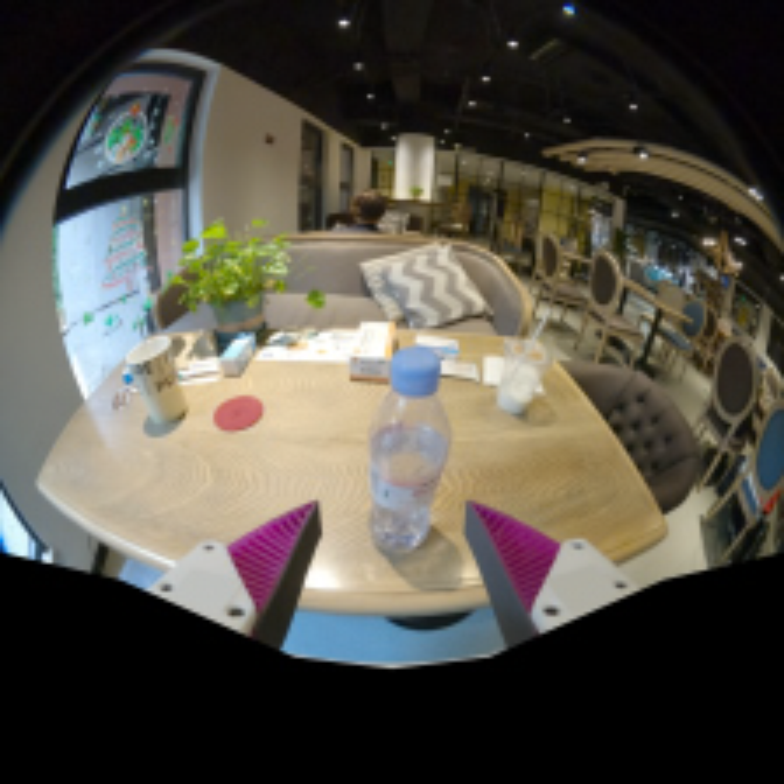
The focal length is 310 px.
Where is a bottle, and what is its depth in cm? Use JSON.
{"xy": [411, 456], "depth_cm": 21.0}
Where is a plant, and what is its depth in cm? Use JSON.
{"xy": [232, 274], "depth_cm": 54.1}
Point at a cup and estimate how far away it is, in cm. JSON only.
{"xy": [519, 383], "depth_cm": 47.7}
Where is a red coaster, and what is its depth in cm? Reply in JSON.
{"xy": [239, 414], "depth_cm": 45.6}
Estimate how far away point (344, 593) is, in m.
0.251
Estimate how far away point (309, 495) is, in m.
0.348
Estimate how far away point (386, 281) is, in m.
1.369
